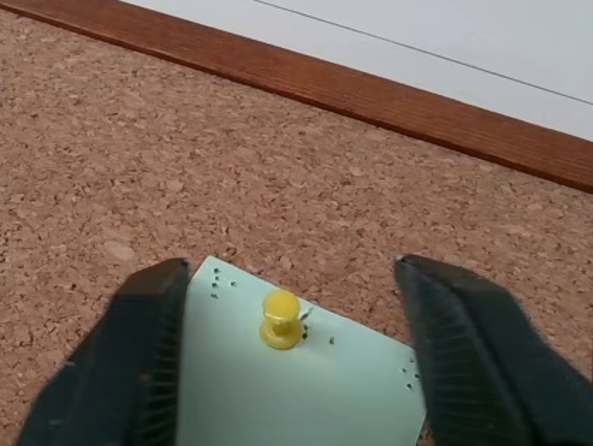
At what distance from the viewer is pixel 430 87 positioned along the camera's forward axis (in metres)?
0.18

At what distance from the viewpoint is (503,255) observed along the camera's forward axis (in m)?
0.13

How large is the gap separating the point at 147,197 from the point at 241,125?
3.3 centimetres

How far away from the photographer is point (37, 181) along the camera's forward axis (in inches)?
4.73

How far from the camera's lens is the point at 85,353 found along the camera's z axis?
77 mm

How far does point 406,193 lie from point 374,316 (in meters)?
0.04

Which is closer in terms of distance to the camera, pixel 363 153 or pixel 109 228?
pixel 109 228

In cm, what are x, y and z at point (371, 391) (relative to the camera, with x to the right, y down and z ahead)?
(1.3, 3.0, 10.2)

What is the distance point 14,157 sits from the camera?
12.3 centimetres

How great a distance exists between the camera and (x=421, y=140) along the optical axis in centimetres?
14.6

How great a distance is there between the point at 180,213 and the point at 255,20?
3.87 inches

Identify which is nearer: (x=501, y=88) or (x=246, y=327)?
(x=246, y=327)

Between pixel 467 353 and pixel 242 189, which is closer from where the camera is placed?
pixel 467 353

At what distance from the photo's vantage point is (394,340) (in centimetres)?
10.9

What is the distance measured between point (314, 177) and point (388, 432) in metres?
0.06

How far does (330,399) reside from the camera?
0.327ft

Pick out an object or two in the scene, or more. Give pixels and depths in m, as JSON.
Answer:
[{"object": "yellow pushpin", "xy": [280, 317], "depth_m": 0.096}]

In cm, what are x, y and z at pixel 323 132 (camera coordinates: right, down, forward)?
(0.7, -2.3, 14.3)
